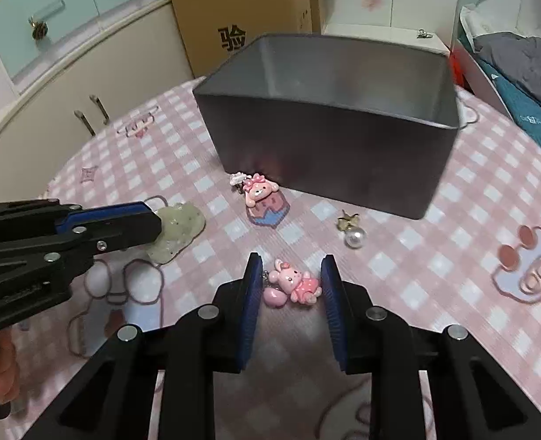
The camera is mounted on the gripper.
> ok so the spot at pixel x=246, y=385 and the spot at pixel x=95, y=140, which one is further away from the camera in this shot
spot at pixel x=95, y=140
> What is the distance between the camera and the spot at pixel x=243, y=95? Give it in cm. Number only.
12.5
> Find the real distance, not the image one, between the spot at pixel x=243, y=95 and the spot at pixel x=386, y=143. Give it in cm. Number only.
7.3
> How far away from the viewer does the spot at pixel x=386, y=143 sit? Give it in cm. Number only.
11.1
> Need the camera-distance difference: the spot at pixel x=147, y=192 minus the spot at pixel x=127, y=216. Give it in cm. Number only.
6.5
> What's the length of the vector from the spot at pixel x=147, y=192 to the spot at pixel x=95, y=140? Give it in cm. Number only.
14.8
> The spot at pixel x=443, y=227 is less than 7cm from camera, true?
No
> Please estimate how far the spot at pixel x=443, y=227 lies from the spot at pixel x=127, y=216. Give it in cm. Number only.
17.7
